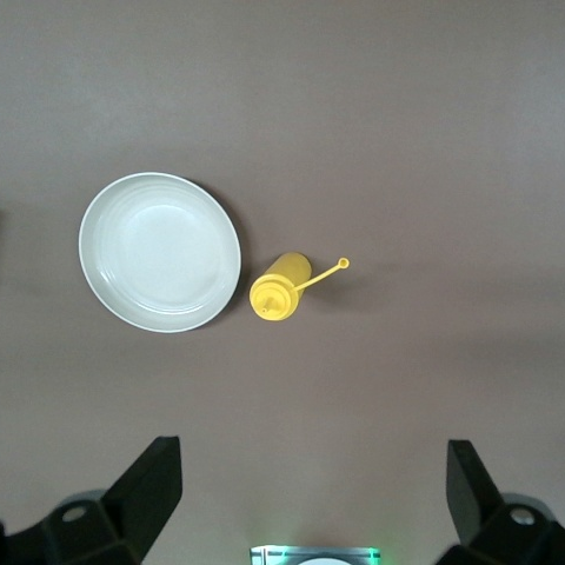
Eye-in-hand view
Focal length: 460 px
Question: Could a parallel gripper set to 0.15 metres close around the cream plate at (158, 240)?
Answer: no

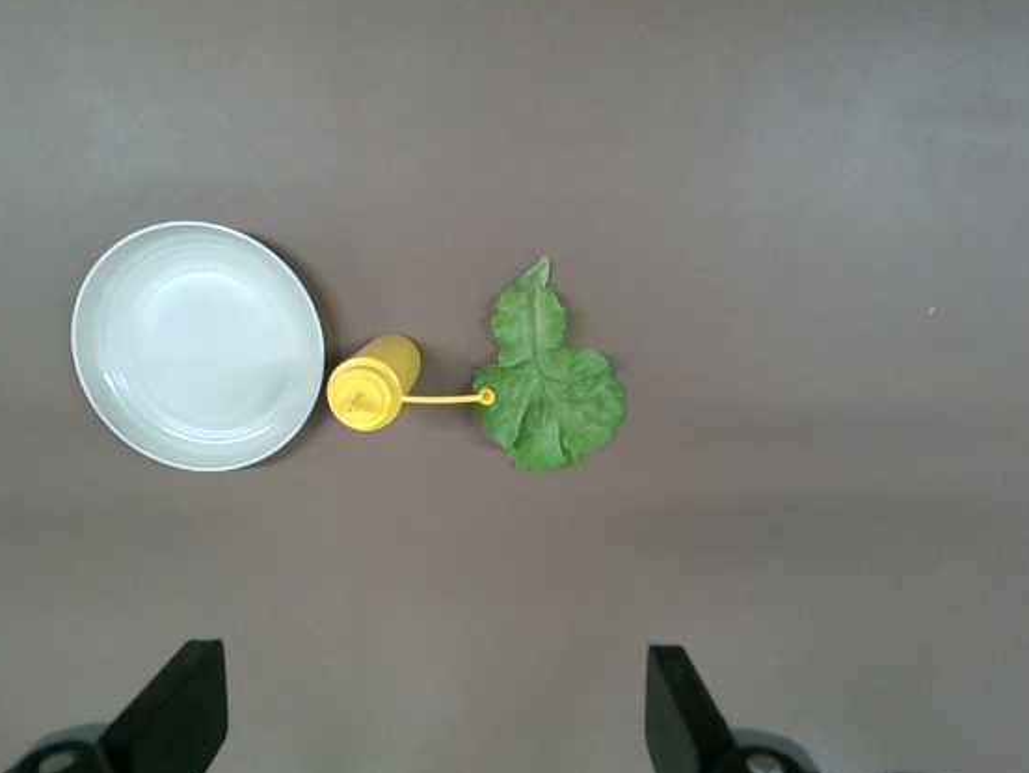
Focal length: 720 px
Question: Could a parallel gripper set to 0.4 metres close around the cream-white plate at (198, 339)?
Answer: yes

